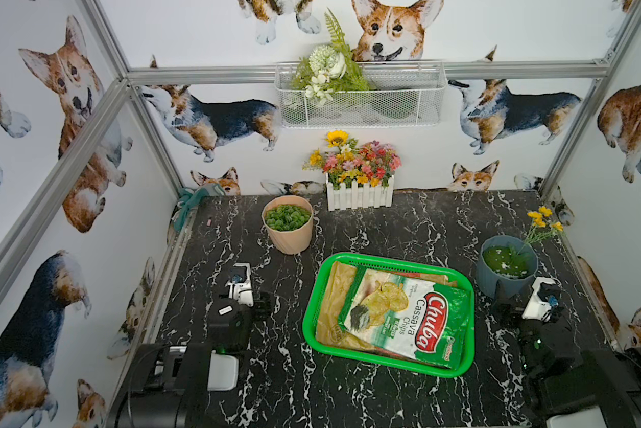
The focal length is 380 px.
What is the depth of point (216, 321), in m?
0.698
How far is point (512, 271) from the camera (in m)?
0.954
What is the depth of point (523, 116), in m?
1.078
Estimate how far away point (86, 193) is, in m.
0.803
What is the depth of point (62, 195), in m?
0.694
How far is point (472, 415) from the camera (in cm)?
81.7
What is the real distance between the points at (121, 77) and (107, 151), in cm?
19.0
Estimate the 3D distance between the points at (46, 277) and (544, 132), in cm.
125.2
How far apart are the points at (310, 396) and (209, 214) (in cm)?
65.0
